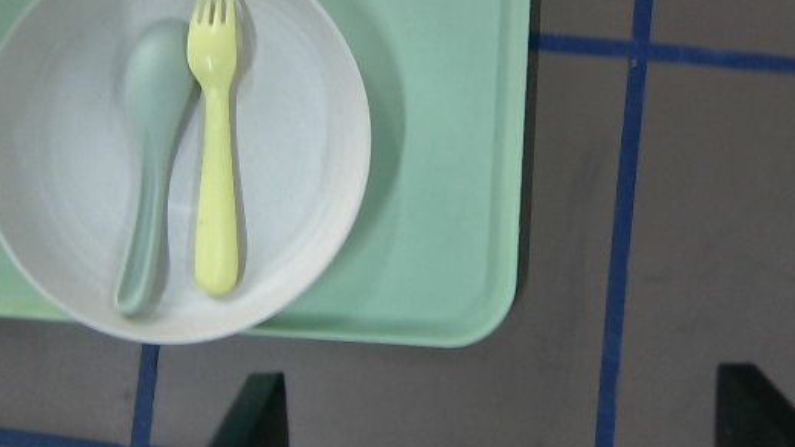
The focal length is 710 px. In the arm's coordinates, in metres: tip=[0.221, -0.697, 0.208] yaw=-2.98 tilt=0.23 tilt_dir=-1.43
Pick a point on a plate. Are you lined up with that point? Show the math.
Plate: at (55, 150)
Where the gripper would land: (471, 293)
Offset right in the image ≈ -0.213 m
Offset up in the image ≈ 0.078 m
Image right, in the arm's axes = (cos(yaw), sin(yaw)) = (cos(-2.98), sin(-2.98)) = (-0.987, -0.161)
Image up, in the arm's axes = (-sin(yaw), cos(yaw)) = (0.161, -0.987)
Move = offset right × image right + offset up × image up = -0.213 × (-0.987, -0.161) + 0.078 × (0.161, -0.987) = (0.223, -0.043) m
Target = tip + move = (0.221, -0.697) + (0.223, -0.043) = (0.444, -0.740) m
Distance to move = √(0.223² + (-0.043)²) = 0.227 m
Lined up (within 0.02 m)? 0.227 ≥ 0.02, so no
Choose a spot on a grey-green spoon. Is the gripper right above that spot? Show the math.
Grey-green spoon: at (160, 84)
Where the gripper would land: (471, 293)
Offset right in the image ≈ -0.155 m
Offset up in the image ≈ 0.109 m
Image right, in the arm's axes = (cos(yaw), sin(yaw)) = (cos(-2.98), sin(-2.98)) = (-0.987, -0.161)
Image up, in the arm's axes = (-sin(yaw), cos(yaw)) = (0.161, -0.987)
Move = offset right × image right + offset up × image up = -0.155 × (-0.987, -0.161) + 0.109 × (0.161, -0.987) = (0.171, -0.083) m
Target = tip + move = (0.221, -0.697) + (0.171, -0.083) = (0.392, -0.780) m
Distance to move = √(0.171² + (-0.083)²) = 0.190 m
Lined up (within 0.02 m)? 0.190 ≥ 0.02, so no
